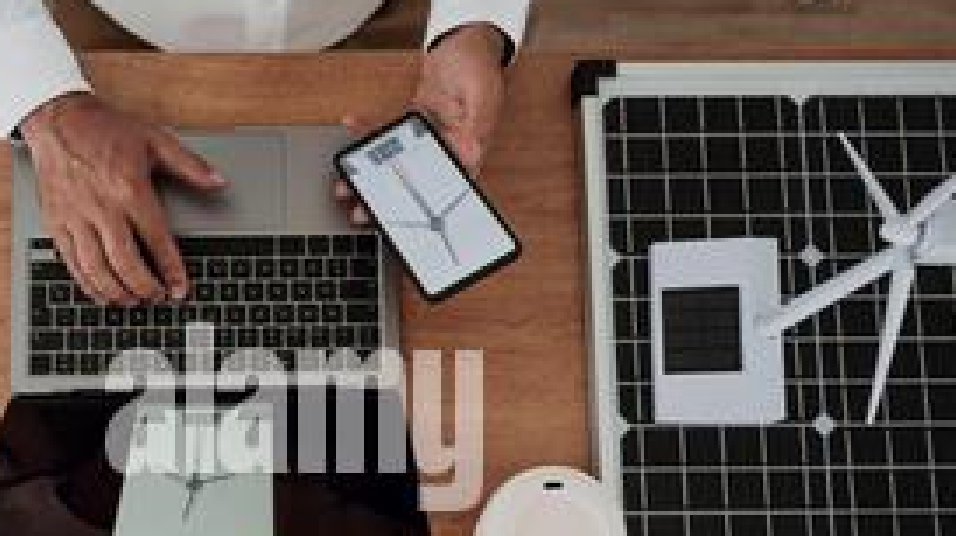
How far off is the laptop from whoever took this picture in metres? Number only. 1.34
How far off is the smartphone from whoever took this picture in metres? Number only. 1.34
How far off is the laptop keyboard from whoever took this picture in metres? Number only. 1.35
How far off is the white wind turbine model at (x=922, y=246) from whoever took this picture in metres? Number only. 1.17
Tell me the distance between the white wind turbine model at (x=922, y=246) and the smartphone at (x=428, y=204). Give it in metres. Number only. 0.36
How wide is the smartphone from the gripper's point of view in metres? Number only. 0.08
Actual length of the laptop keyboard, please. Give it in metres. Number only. 0.27
